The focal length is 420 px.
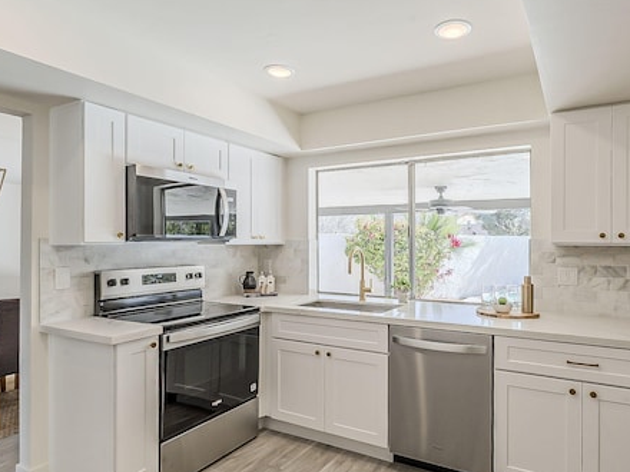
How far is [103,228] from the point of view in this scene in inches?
97.6

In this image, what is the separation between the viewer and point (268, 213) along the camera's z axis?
3681 mm

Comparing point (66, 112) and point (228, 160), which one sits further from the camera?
point (228, 160)

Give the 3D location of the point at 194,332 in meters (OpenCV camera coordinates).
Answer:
(-0.68, 0.56, 2.54)

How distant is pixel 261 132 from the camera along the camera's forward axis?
313 centimetres

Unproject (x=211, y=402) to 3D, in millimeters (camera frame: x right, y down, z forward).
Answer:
(-617, 1023, 2681)

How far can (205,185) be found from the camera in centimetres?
293

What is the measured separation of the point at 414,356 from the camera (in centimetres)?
242

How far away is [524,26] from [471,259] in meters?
1.62

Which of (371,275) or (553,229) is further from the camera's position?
(371,275)

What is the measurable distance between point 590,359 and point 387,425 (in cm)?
123

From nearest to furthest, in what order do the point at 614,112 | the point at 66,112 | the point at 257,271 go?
the point at 614,112 → the point at 66,112 → the point at 257,271

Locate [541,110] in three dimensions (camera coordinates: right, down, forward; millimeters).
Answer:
(1408, -777, 2450)

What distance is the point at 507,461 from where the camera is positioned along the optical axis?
211cm

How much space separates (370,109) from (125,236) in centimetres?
187

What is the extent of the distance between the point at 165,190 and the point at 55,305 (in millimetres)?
871

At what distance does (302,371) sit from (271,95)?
1966 millimetres

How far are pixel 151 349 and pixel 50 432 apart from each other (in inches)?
30.6

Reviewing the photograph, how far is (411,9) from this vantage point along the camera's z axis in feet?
6.20

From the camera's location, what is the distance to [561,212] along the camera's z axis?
2.28 metres

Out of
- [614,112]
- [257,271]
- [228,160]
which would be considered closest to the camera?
[614,112]

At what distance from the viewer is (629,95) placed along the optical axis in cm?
199

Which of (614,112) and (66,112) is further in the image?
(66,112)
